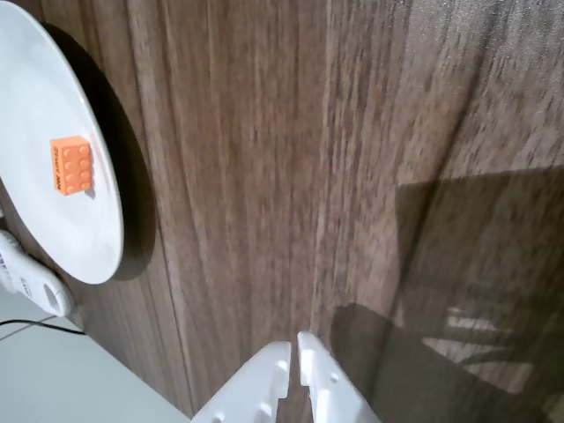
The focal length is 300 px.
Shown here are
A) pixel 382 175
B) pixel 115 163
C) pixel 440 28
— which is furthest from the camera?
pixel 115 163

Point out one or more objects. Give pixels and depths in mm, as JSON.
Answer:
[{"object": "plate", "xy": [45, 97], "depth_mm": 216}, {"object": "lego block", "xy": [70, 166], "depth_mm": 192}]

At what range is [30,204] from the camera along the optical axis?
0.938 ft

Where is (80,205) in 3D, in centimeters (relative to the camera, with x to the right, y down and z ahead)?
(-13.8, -2.0, 23.9)

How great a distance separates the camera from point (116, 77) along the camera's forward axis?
17.1 cm

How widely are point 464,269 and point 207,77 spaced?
127mm

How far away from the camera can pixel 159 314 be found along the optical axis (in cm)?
24.9

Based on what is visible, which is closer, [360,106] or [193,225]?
[360,106]

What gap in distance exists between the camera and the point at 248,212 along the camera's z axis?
152 mm

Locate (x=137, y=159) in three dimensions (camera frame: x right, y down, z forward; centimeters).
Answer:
(-7.4, -4.4, 18.8)

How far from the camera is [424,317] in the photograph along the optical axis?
0.120 metres

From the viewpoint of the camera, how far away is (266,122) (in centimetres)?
12.7

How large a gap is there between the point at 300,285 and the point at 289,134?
0.234ft

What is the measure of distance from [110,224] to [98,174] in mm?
35

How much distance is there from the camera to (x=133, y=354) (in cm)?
32.1

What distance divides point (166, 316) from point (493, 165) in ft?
0.744

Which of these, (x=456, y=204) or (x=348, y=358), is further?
(x=348, y=358)

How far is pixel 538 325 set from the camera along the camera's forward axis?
3.82 inches
